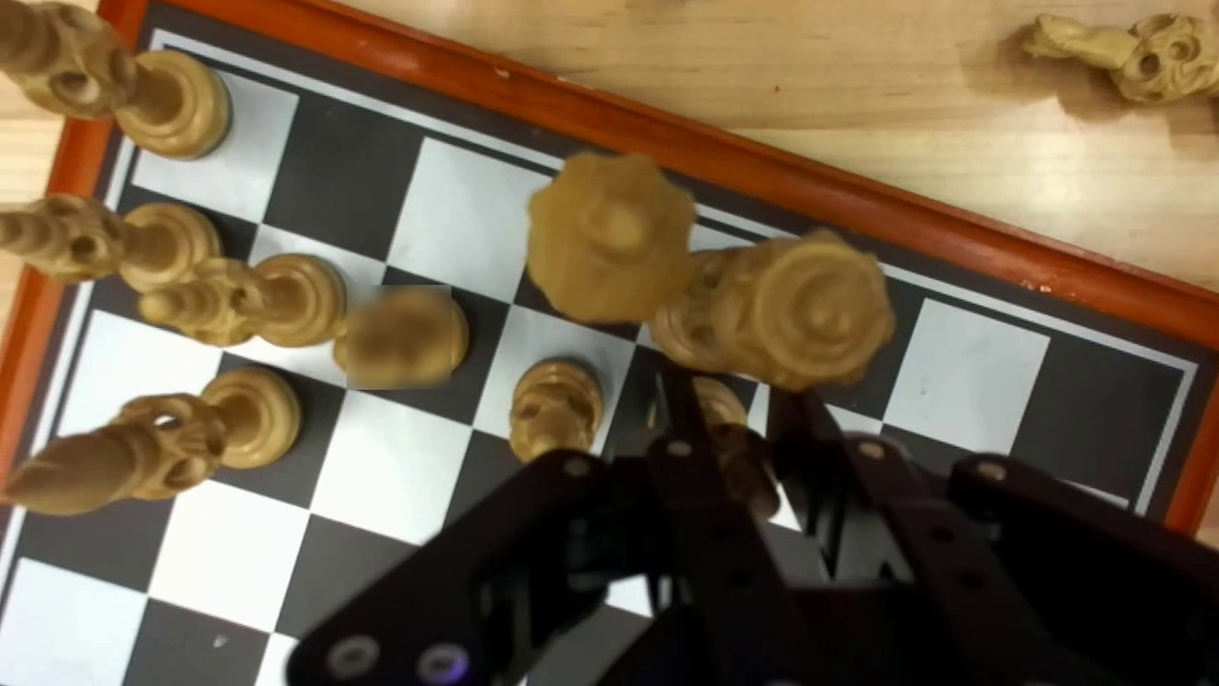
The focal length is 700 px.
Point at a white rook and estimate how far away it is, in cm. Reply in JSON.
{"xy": [725, 405], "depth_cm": 20.2}
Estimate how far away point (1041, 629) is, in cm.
7.7
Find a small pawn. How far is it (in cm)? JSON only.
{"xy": [562, 393], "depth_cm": 17.2}
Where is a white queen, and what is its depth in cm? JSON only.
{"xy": [786, 307], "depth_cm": 11.1}
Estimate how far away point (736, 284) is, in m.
0.120
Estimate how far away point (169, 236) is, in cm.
19.6
